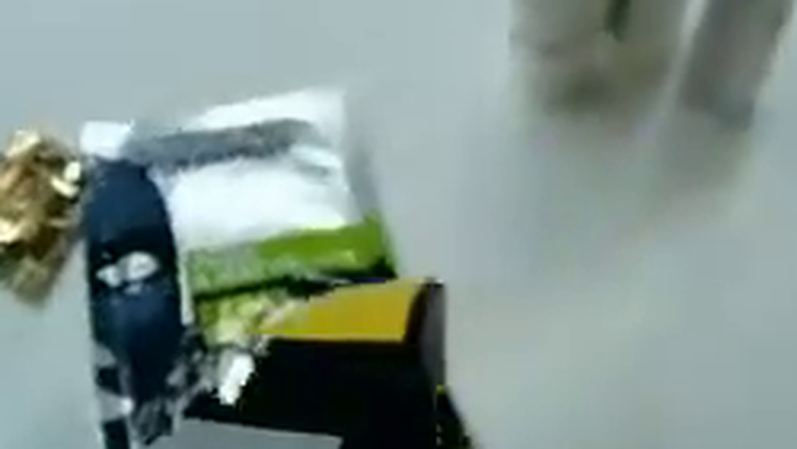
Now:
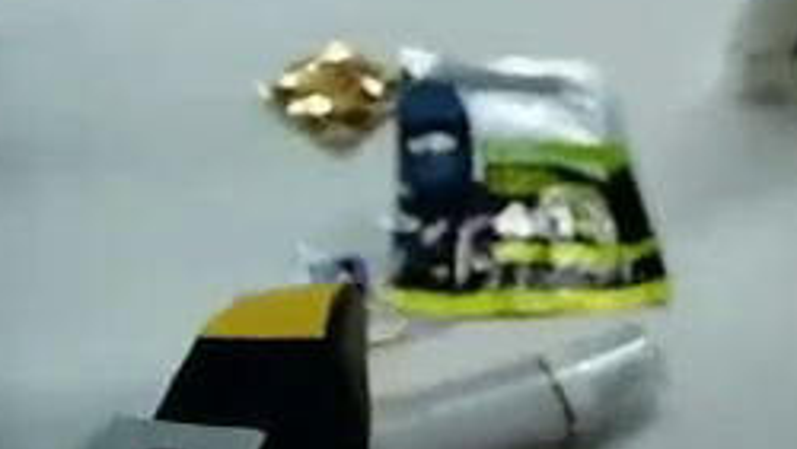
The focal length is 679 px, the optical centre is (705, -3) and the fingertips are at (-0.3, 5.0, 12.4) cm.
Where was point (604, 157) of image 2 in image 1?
[353, 247]
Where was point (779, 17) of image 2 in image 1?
out of view
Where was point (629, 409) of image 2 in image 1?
out of view
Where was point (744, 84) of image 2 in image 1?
[542, 86]
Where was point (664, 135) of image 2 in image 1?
[443, 183]
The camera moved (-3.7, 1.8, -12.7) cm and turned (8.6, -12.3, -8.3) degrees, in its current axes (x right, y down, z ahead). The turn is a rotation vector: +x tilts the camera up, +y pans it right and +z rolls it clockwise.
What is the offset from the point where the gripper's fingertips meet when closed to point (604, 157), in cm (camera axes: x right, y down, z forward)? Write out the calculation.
Match in image 1: (353, 247)
Lens distortion: too large to triangulate
Estimated depth ≈ 32.3 cm
Right of the camera ≈ -4.9 cm
Down from the camera ≈ 7.8 cm
Offset = (right, down, depth) − fingertips = (-4.9, 7.8, 32.3) − (-0.3, 5.0, 12.4) = (-4.6, 2.8, 19.9) cm
If I closed now, would that point be between the fingertips? no
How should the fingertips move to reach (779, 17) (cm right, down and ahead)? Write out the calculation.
Match in image 1: out of view, so can't triangulate
Estimated depth ≈ 36.4 cm
Right of the camera = (x − centre x) × depth / focal length = (779 − 705) × 36.4 / 679 = 4.0 cm
Down from the camera = (y − centre y) × depth / focal length = (17 − (-3)) × 36.4 / 679 = 1.1 cm
Offset = (right, down, depth) − fingertips = (4.0, 1.1, 36.4) − (-0.3, 5.0, 12.4) = (4.3, -3.9, 24.0) cm
If I closed now, would that point be between the fingertips? no
